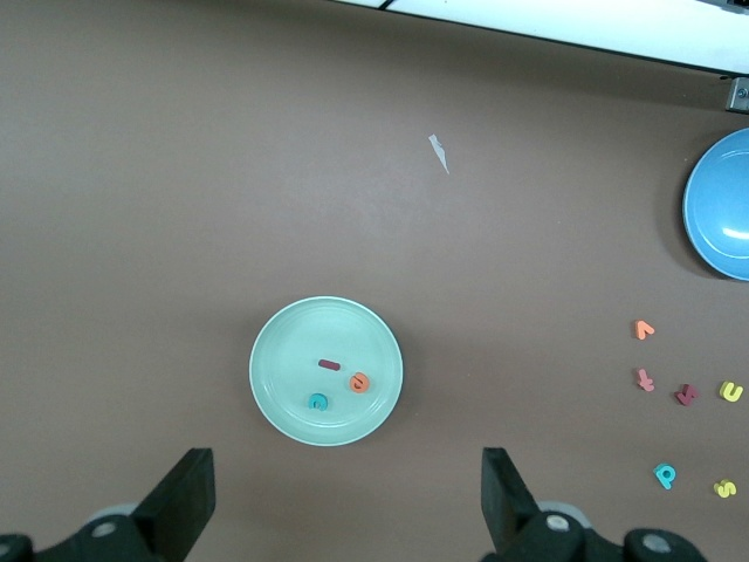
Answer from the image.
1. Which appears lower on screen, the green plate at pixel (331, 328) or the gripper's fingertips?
the gripper's fingertips
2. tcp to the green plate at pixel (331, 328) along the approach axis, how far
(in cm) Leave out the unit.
43.3
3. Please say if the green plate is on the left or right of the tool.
left
